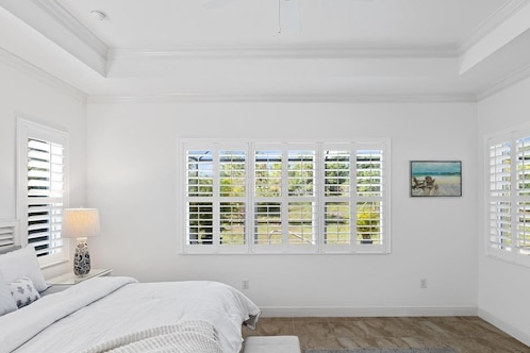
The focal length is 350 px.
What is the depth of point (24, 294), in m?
2.439
